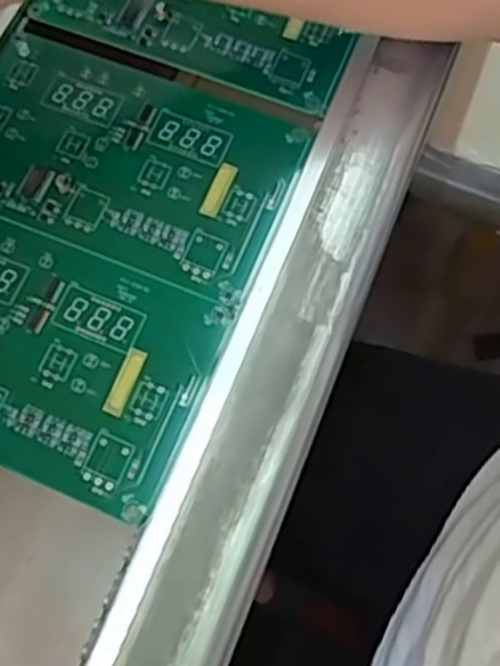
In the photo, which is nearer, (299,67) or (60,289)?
(60,289)

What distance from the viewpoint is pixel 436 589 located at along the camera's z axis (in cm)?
44.6

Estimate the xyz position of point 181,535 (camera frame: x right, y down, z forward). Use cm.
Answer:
(-2.7, 7.7, 33.4)

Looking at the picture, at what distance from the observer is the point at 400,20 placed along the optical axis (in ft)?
1.232

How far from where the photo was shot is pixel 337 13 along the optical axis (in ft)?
1.227

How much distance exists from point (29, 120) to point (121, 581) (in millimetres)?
227

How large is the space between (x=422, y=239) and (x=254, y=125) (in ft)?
1.468

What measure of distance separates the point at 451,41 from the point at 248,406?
0.200 m

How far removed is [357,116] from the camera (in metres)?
0.404

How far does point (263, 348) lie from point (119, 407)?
0.222ft

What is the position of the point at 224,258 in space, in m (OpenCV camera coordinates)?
(-0.012, -0.035, 0.387)

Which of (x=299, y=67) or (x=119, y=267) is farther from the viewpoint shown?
(x=299, y=67)

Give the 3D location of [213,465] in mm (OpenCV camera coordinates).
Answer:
(-15, 53, 345)

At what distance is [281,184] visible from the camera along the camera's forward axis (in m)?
0.401

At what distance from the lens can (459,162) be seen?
2.160 feet

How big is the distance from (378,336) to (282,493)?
666mm

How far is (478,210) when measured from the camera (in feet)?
2.287

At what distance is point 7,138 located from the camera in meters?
0.410

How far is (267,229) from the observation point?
0.395m

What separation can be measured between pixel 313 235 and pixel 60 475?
0.497ft
